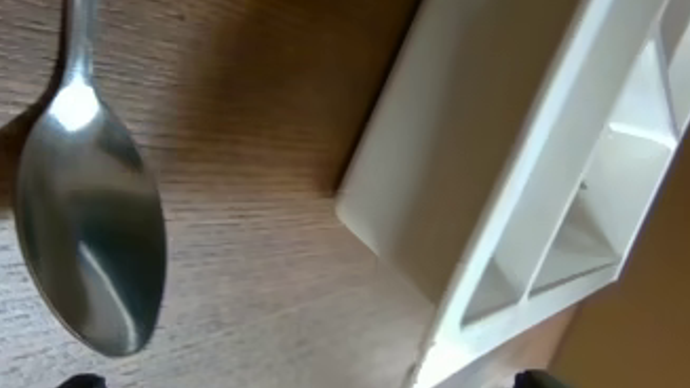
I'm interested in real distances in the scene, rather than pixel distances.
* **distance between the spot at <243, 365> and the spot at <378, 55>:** 3.7 inches
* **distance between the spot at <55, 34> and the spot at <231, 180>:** 2.3 inches
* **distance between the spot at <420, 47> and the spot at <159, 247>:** 3.6 inches
